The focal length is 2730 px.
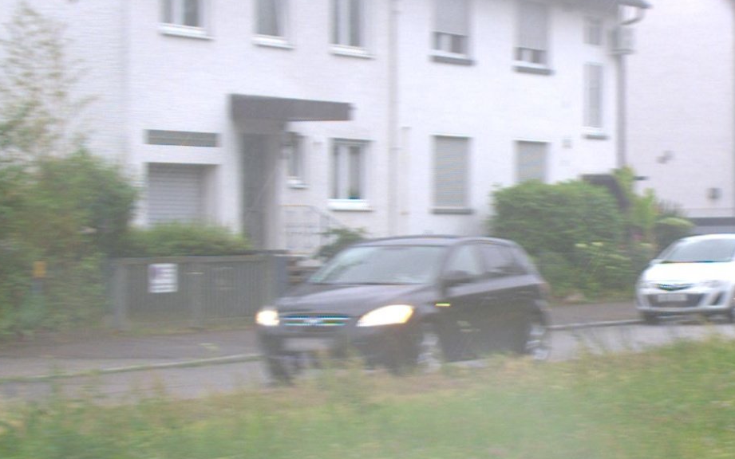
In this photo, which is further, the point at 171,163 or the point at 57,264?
the point at 171,163

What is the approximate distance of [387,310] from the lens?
27.3 metres

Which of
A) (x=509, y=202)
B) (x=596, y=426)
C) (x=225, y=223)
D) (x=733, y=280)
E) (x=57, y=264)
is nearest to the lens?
(x=596, y=426)

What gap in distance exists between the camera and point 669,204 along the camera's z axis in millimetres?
56195

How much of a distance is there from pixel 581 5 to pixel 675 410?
4139cm

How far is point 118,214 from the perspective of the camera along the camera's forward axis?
40955 millimetres

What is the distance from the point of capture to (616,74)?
196 feet

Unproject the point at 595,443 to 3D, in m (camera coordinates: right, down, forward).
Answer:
(1.13, 1.06, 13.53)

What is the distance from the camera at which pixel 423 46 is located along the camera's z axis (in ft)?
167

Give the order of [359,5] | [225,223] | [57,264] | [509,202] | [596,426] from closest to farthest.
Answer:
[596,426] < [57,264] < [225,223] < [359,5] < [509,202]

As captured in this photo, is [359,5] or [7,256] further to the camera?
[359,5]

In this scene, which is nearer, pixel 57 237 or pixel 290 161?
pixel 57 237

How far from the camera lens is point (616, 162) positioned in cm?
5932

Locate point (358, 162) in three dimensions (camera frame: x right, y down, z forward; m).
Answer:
(-0.16, -1.21, 49.13)

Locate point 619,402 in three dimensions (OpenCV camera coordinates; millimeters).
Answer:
(1555, 1055, 16815)

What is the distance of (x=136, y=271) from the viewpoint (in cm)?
3708

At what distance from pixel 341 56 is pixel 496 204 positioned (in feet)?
23.1

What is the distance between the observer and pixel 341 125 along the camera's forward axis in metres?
48.2

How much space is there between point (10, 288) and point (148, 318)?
247cm

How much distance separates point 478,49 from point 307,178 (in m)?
7.49

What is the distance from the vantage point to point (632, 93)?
60.2 meters

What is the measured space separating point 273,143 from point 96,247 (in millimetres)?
10335

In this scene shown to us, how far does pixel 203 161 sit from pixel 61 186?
9.43 m
